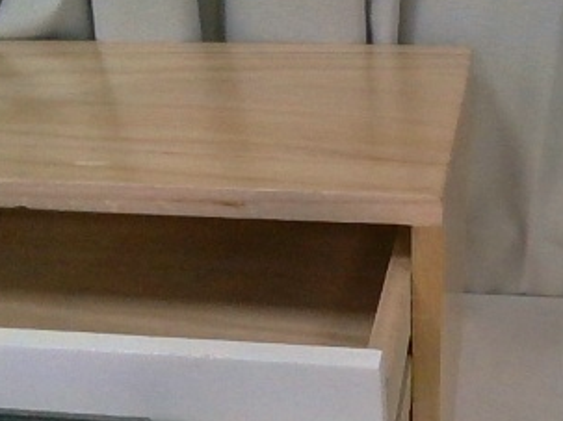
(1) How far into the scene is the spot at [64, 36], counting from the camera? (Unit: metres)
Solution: 0.580
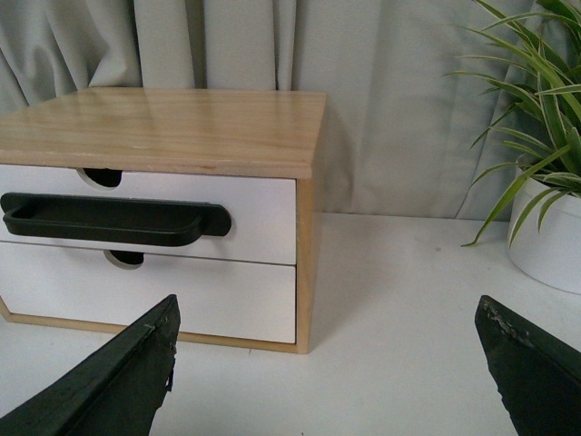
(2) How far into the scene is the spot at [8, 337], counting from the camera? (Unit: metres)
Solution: 0.393
